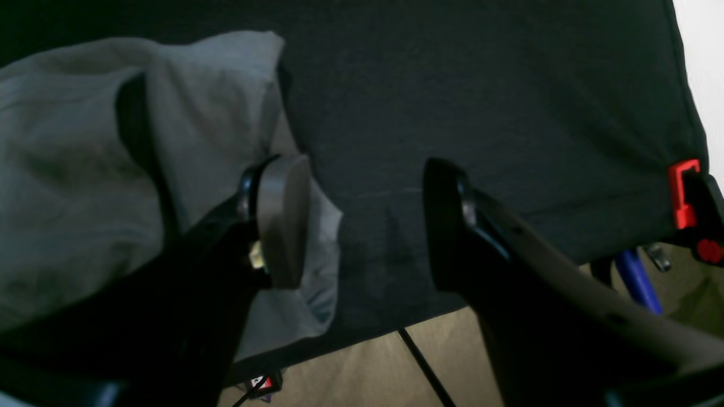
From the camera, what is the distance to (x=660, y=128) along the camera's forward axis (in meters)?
0.248

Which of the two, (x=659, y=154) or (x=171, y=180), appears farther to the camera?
(x=659, y=154)

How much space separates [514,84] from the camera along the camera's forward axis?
0.220 m

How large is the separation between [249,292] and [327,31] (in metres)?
0.168

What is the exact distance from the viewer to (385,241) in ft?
0.695

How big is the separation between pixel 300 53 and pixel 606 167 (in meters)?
0.244

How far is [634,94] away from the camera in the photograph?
0.788 feet

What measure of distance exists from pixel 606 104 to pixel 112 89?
331mm

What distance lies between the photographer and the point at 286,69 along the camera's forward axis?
7.42 inches

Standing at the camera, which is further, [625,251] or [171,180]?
[625,251]

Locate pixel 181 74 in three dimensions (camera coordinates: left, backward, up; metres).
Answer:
(0.102, -0.172, 0.072)

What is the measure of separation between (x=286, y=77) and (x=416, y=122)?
0.287ft

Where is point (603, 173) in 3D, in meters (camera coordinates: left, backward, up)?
(-0.189, -0.242, 0.024)

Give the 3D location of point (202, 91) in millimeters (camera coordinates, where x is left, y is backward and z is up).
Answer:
(90, -174, 63)

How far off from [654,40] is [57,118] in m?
0.407

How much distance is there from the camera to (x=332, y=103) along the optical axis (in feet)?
0.643

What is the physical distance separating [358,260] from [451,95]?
0.129 m

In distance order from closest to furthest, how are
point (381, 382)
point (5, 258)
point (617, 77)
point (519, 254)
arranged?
point (519, 254) < point (5, 258) < point (617, 77) < point (381, 382)

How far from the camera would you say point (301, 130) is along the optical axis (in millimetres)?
194

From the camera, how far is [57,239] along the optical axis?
0.155 metres

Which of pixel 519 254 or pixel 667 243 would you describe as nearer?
pixel 519 254

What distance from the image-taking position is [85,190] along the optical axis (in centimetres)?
16.8

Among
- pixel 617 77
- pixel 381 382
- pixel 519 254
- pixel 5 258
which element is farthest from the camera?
pixel 381 382
